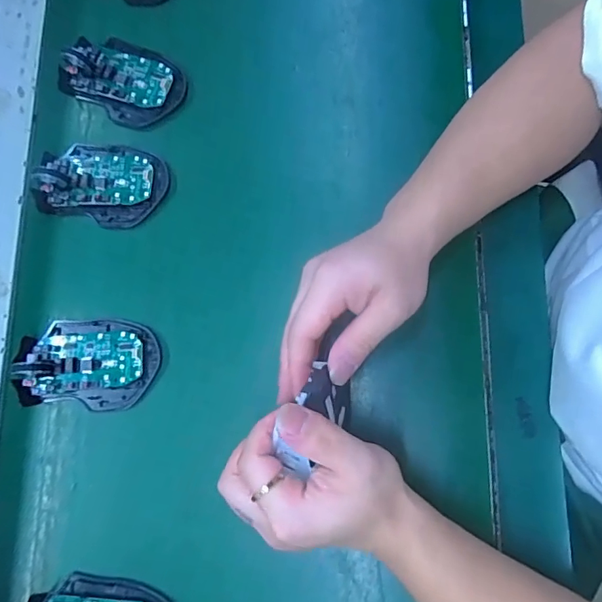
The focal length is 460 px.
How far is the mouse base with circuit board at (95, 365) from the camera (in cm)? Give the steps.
Edge pixels: (13, 360), (160, 369)
Real span ≈ 12.1 cm
Span in pixels = sqrt((160 - 13)^2 + (369 - 360)^2) = 147 px
Depth = focal length * real span / span in pixels = 460 * 12.1 / 147 = 37.9 cm
